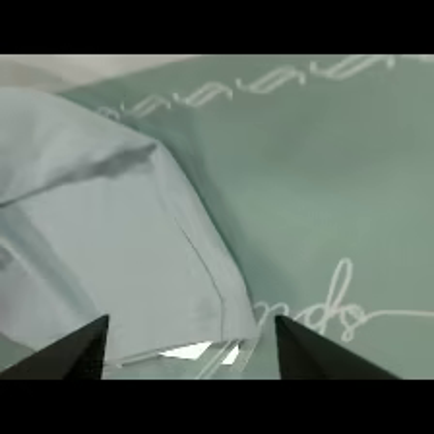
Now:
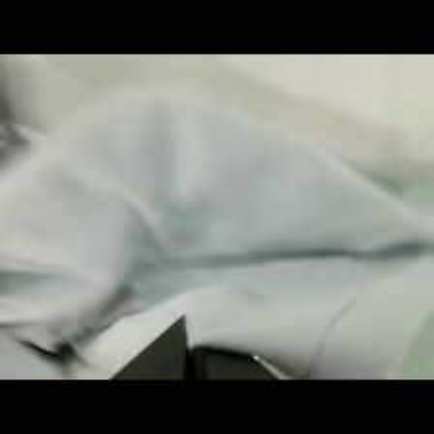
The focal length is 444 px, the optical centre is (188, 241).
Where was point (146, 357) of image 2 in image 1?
on the gripper
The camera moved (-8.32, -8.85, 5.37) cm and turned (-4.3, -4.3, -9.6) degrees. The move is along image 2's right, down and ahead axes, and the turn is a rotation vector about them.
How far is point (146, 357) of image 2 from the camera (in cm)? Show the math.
In image 1: it moves with the camera, so can't triangulate
Depth by eye: about 14.7 cm
